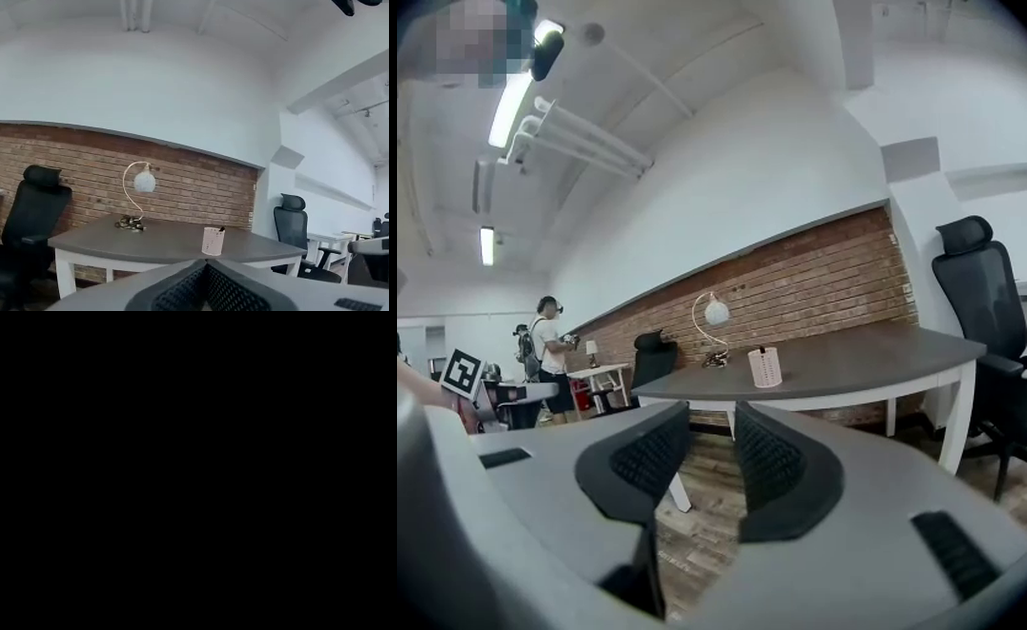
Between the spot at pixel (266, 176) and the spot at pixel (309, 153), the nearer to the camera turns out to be the spot at pixel (266, 176).
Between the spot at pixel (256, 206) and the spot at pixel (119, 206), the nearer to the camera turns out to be the spot at pixel (119, 206).
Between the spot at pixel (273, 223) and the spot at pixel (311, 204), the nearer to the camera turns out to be the spot at pixel (273, 223).
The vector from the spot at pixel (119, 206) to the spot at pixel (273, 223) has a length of 1.49 m.
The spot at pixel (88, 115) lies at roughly 1.13 m from the camera.
